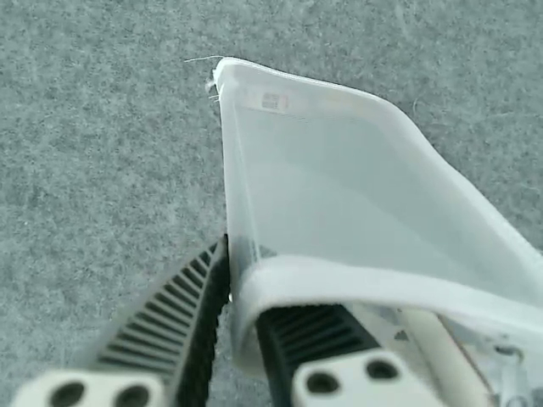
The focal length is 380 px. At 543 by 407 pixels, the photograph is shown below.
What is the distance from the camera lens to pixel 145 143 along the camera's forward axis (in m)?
0.244

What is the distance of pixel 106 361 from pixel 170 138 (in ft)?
0.612

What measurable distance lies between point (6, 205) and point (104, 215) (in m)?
0.059

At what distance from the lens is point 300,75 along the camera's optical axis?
10.86 inches

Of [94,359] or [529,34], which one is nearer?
[94,359]

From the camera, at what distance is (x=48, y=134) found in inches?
9.45

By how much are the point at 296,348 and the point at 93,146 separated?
209 mm

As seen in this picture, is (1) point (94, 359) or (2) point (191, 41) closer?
(1) point (94, 359)

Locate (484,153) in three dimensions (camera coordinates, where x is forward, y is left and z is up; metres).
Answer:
(0.290, -0.161, 0.041)

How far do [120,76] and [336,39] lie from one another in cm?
15.6

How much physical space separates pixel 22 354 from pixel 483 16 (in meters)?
0.394

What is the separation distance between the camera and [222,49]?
0.268 metres

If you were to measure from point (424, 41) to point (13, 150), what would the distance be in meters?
0.292

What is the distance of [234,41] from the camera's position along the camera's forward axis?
0.272 metres

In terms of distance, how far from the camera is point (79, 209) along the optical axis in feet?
0.783

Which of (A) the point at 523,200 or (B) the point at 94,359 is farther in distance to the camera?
(A) the point at 523,200

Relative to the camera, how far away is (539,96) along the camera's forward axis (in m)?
0.294

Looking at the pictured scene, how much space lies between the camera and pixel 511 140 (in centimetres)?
29.2

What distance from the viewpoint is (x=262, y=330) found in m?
0.094

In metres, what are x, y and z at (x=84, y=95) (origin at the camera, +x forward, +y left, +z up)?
(0.244, 0.119, 0.071)

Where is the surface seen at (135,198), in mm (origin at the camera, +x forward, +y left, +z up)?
(242, 86, 5)
